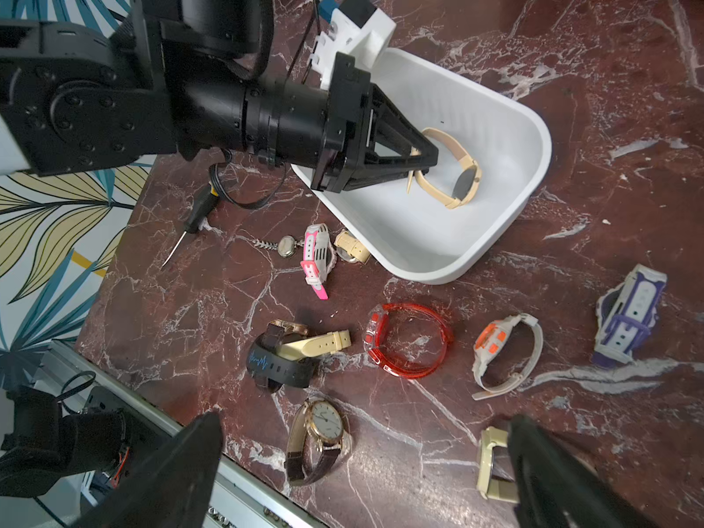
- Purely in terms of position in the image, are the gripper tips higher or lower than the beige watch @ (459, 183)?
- lower
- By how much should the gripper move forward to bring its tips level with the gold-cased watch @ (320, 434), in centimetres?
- approximately 10.7 centimetres
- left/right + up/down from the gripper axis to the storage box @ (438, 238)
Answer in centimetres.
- 7.8 centimetres right, 2.8 centimetres down
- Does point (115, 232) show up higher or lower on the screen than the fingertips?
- higher
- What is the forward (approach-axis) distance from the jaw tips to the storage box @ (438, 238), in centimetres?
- approximately 21.6 centimetres
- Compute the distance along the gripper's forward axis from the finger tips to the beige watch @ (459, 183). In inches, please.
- approximately 9.3 inches
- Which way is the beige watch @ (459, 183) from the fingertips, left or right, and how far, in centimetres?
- 9.8 centimetres right
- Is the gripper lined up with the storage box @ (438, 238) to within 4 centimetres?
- no
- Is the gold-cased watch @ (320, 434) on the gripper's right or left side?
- left
